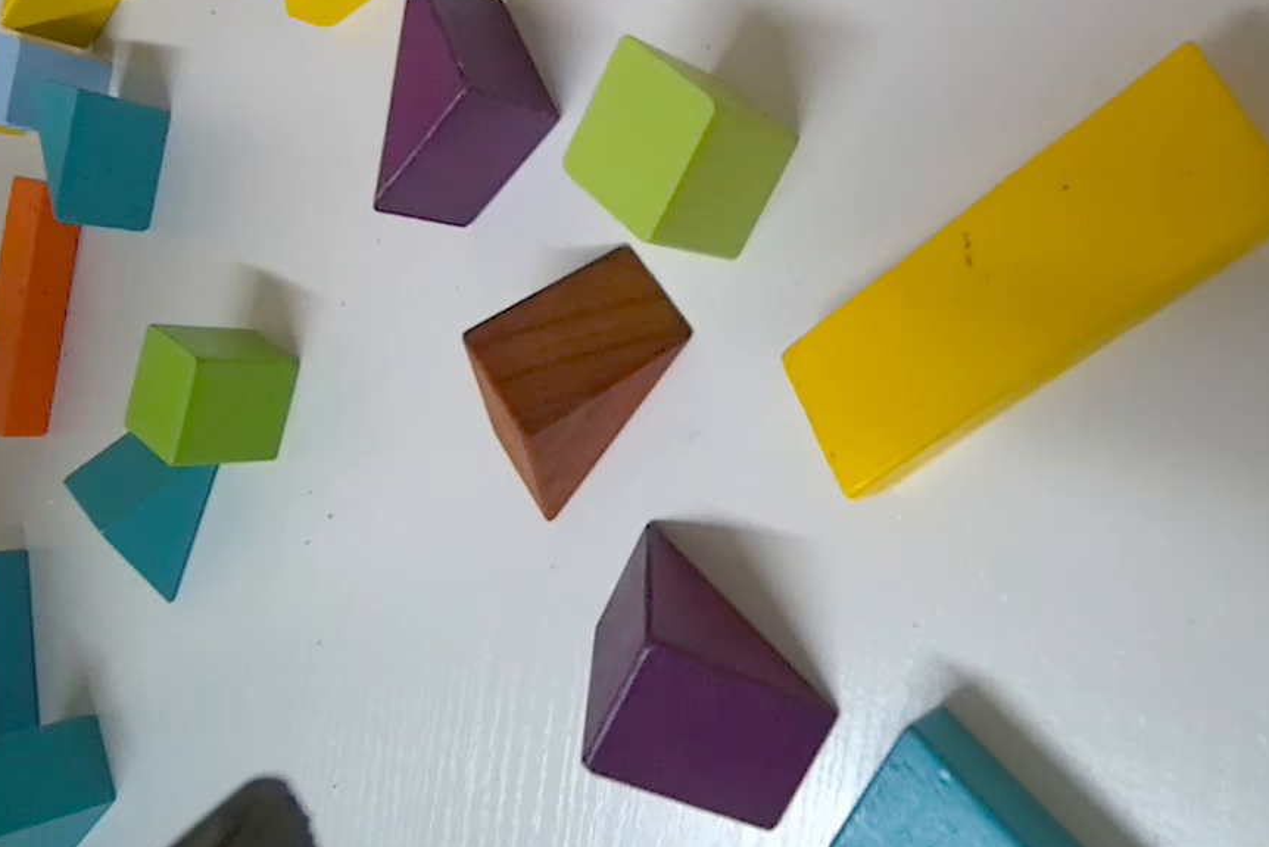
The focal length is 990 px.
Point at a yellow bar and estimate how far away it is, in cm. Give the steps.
Position in the image: (1157, 190)
Edges: (818, 442), (1251, 123)
Size in the image = √((1251 - 818)² + (442 - 123)²) = 538 px
Actual size ≈ 8.7 cm
Distance from the camera = focal length × actual size / size in the image = 990 × 8.7 / 538 = 16.0 cm
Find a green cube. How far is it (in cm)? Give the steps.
Position in the image: (676, 153)
Edges: (586, 111), (766, 204)
Size in the image = √((766 - 586)² + (204 - 111)²) = 203 px
Actual size ≈ 4.1 cm
Distance from the camera = focal length × actual size / size in the image = 990 × 4.1 / 203 = 20.0 cm
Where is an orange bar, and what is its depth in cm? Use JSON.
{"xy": [18, 398], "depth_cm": 35.8}
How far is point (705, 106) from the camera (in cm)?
18.4
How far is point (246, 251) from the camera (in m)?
0.31
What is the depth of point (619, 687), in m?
0.18
